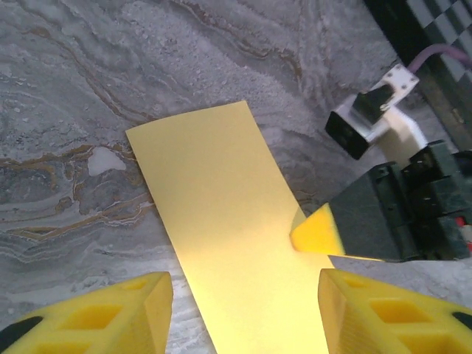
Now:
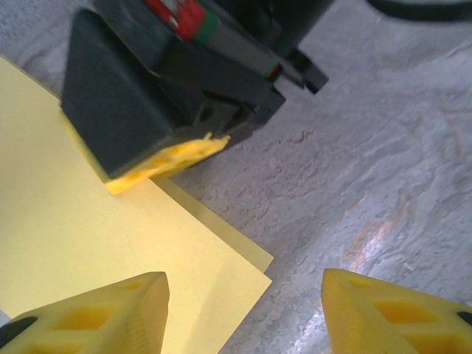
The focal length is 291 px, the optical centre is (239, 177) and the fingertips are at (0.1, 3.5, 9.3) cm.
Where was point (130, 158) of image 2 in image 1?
[369, 257]
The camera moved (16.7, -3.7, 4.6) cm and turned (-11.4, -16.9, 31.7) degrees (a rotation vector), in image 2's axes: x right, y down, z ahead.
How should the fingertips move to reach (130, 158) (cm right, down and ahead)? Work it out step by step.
In image 1: (369, 257)
Lens distortion: small
Without the rotation = (369, 257) rotated by (11.4, 16.9, -31.7) degrees = (498, 88)
Shift in x = 498 - 130 = 368 px
Pixels from centre = 498 - 239 = 259 px
Depth = (focal length * move right - pixels from centre * move ahead) / shift = (291 * 16.7 - 259 * 4.6) / 368 = (4859.7 - 1191.4) / 368 = 3668.3 / 368 = 10.0 cm
Right of the camera = (x - centre x) * depth / focal length = (130 - 239) * 10.0 / 291 = -3.7 cm
Down from the camera = (y - centre y) * depth / focal length = (158 - 177) * 10.0 / 291 = -0.7 cm
Offset = (right, down, depth) - fingertips = (-3.7, -0.7, 10.0) - (0.1, 3.5, 9.3) = (-3.8, -4.2, 0.7) cm
Between the fingers? no
